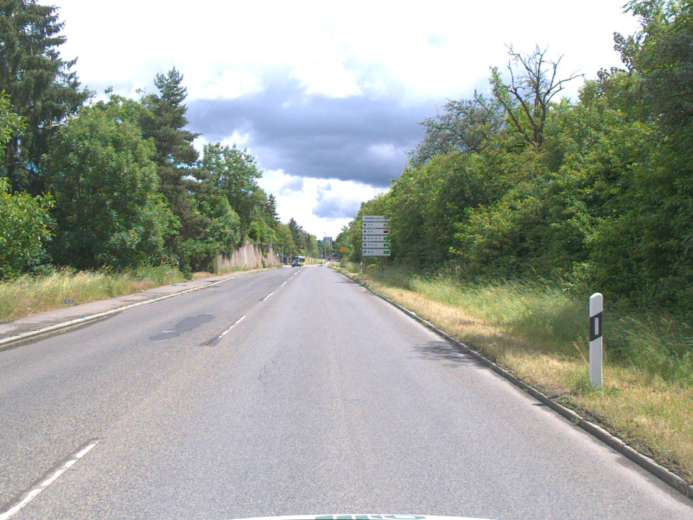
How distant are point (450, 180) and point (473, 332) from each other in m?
21.3

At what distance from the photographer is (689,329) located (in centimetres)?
1140

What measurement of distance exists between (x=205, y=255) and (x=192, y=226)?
25.4 feet

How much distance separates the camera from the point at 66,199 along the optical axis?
35.9m

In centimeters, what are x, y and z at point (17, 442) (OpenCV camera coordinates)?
(-278, 147, 587)

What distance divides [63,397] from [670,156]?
11.6 metres

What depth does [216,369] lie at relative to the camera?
9.37 metres

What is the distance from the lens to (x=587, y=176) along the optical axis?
21.5m

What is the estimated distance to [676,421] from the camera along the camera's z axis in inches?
238

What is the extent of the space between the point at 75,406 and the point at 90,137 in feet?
86.4

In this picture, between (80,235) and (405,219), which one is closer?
(80,235)

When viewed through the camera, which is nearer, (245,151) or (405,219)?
(405,219)

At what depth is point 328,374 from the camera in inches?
361

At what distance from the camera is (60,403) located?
7.53m

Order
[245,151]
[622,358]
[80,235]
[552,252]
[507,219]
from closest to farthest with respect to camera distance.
[622,358] < [552,252] < [507,219] < [80,235] < [245,151]

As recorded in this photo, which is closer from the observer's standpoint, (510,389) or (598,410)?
(598,410)

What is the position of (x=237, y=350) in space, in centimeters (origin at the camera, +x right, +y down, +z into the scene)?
(-178, 140, 1134)

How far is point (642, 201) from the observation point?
14.8 metres

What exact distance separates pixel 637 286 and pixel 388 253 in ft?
152

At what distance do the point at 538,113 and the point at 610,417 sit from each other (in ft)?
94.9

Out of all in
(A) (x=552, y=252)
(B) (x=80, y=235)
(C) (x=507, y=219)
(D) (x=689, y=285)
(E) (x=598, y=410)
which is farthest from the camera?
(B) (x=80, y=235)

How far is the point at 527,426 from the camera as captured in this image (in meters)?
6.63

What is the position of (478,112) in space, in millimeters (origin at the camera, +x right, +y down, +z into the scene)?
(8047, -8585, 42836)
